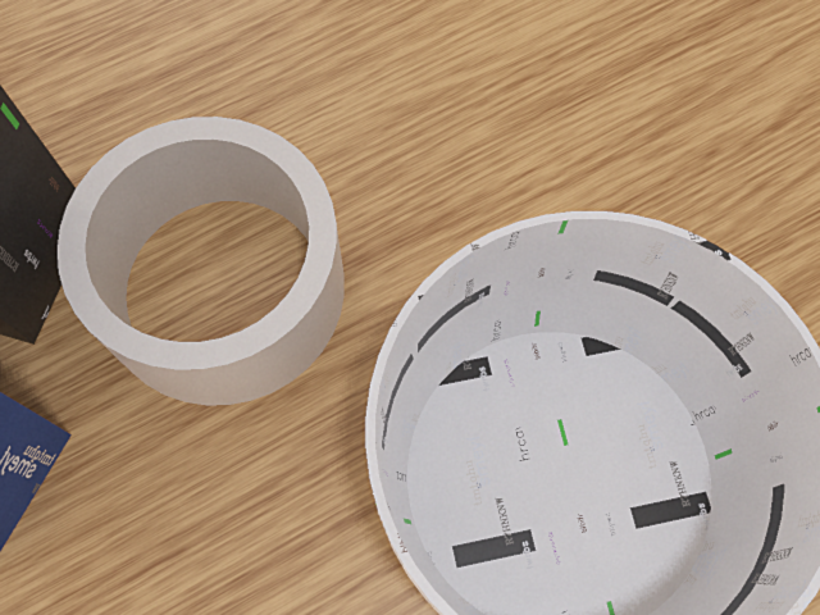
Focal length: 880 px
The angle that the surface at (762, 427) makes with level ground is 83 deg.
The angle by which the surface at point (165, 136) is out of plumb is 90 deg.
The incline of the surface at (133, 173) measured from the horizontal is 90 deg.
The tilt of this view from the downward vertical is 20 deg.
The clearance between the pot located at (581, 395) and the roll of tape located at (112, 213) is 34 mm.
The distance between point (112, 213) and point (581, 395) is 183 mm.
